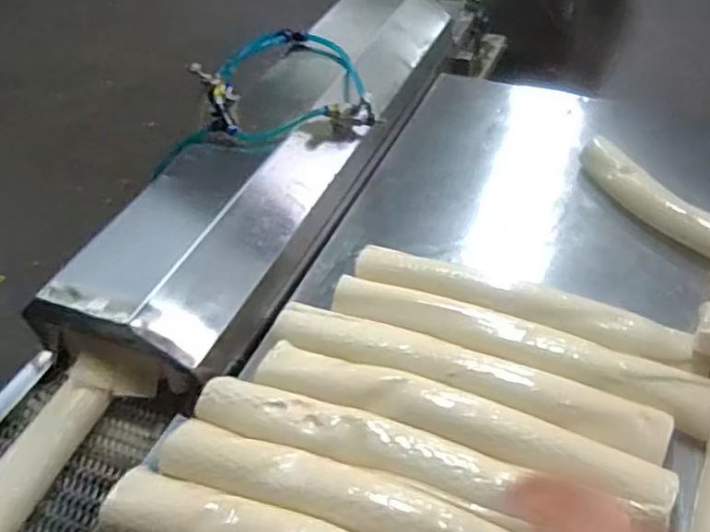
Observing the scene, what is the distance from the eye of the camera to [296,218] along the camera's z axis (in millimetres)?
685

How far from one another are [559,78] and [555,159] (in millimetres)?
1339

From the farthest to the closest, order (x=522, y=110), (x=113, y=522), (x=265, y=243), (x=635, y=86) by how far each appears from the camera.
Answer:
1. (x=635, y=86)
2. (x=522, y=110)
3. (x=265, y=243)
4. (x=113, y=522)

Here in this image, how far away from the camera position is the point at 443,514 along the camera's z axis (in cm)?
48.1

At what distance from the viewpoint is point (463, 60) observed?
39.13 inches

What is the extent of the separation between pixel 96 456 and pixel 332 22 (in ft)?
2.064

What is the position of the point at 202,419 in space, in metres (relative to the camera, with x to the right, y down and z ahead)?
(-0.127, 0.129, 0.564)

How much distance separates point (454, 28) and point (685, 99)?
1238mm

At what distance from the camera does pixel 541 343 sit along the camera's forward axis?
60.0 centimetres

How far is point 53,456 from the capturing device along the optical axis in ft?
1.956

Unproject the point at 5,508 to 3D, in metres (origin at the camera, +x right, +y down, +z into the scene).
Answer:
(-0.279, 0.193, 0.566)

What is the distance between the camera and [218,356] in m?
0.616

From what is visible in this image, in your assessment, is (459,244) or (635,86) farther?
(635,86)

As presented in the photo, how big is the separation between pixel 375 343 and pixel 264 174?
233 mm

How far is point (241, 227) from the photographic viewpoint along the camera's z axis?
2.151ft

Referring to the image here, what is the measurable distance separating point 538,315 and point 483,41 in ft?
2.292

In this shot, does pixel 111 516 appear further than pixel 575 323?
No

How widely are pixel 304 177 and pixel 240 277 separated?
0.143 metres

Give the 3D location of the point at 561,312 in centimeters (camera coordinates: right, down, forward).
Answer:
(21.0, 4.7, 60.4)

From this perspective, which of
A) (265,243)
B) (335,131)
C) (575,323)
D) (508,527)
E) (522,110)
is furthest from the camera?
(522,110)

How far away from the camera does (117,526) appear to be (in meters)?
0.523

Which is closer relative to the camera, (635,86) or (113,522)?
(113,522)

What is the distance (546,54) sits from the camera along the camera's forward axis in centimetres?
188.6
